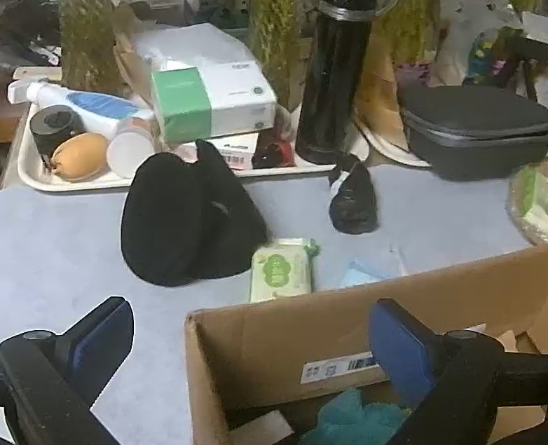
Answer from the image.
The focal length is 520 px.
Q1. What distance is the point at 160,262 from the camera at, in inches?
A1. About 17.8 inches.

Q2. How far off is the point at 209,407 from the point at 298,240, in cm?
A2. About 31.3 centimetres.

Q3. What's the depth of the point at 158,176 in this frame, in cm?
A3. About 45.7 centimetres.

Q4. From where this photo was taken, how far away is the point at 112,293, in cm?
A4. About 45.0 centimetres.

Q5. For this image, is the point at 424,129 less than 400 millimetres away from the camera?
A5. Nope.

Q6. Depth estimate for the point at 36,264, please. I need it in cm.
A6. About 46.5 centimetres.

